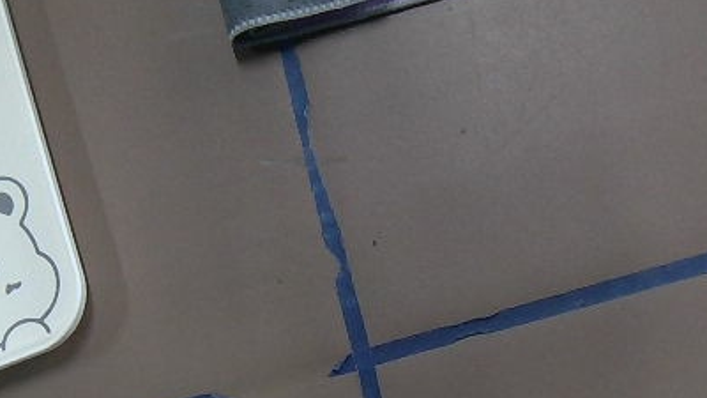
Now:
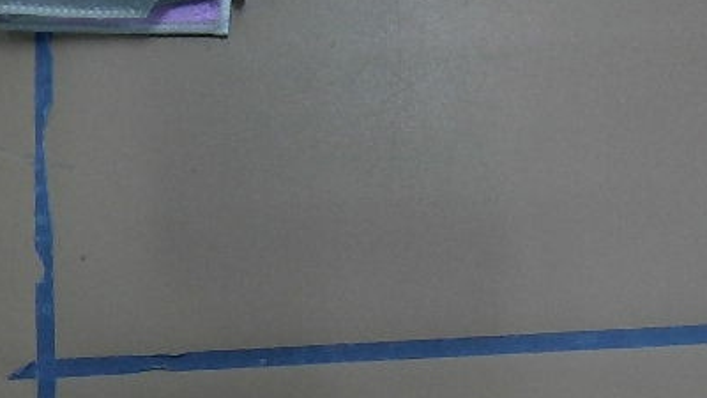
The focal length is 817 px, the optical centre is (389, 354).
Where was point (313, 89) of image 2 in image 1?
[565, 20]
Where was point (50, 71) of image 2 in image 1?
[301, 74]
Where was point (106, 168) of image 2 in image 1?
[377, 152]
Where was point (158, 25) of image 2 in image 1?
[395, 1]
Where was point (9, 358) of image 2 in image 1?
[326, 356]
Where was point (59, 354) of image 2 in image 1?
[372, 342]
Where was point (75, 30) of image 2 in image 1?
[317, 28]
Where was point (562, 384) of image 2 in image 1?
out of view
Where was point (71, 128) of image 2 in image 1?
[333, 122]
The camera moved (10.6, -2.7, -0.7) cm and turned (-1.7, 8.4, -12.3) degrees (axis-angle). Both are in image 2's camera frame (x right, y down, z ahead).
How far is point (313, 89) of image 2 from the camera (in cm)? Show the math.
Same point in image 1: (565, 20)
Lens distortion: small
With the camera's turn undone = (565, 20) rotated by (1.7, -8.4, 12.3) degrees = (513, 33)
Parallax in x = 513 - 313 = 200 px
Pixels from centre = 513 - 389 = 124 px
Depth = (focal length * move right - pixels from centre * move ahead) / parallax = (817 * 10.6 - 124 * (-0.7)) / 200 = (8660.2 - (-86.8)) / 200 = 8747 / 200 = 43.7 cm
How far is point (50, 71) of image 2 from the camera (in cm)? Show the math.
Same point in image 1: (301, 74)
Lens distortion: small
With the camera's turn undone = (301, 74) rotated by (1.7, -8.4, 12.3) degrees = (244, 15)
Parallax in x = 244 - 50 = 194 px
Pixels from centre = 244 - 389 = -145 px
Depth = (focal length * move right - pixels from centre * move ahead) / parallax = (817 * 10.6 - (-145) * (-0.7)) / 194 = (8660.2 - 101.5) / 194 = 8558.7 / 194 = 44.1 cm
